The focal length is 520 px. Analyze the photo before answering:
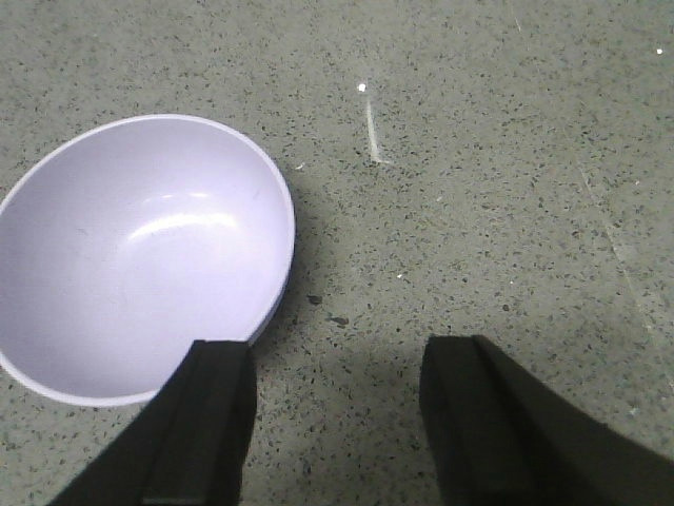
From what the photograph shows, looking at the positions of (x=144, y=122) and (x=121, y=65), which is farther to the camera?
(x=121, y=65)

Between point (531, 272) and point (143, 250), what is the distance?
19.8 centimetres

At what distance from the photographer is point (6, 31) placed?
37.6 centimetres

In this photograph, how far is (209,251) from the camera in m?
0.27

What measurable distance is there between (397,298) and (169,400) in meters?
0.18

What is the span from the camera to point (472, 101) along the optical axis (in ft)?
1.05

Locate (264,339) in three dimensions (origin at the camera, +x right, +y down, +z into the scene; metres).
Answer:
(-0.035, 0.050, 0.256)

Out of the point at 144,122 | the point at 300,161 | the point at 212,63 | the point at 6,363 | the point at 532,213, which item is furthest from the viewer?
the point at 212,63

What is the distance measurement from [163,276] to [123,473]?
199mm

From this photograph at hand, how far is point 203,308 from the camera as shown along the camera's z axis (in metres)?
0.25

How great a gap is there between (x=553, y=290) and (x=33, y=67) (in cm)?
35.6

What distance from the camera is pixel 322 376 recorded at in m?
0.25

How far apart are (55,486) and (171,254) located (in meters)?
0.11

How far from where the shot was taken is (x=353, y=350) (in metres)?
0.25

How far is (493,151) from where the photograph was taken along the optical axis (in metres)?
0.30

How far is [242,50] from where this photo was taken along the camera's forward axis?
1.155 ft

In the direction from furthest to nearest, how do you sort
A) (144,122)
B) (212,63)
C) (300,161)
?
1. (212,63)
2. (300,161)
3. (144,122)

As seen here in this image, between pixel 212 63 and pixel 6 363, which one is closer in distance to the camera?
pixel 6 363

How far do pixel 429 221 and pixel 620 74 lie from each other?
160mm

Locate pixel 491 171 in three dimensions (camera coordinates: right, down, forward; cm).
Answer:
(8.7, -3.7, 29.5)

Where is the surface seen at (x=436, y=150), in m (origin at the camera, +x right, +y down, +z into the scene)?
(0.058, -0.051, 0.304)

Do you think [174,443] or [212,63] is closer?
[174,443]

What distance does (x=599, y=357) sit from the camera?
243 millimetres
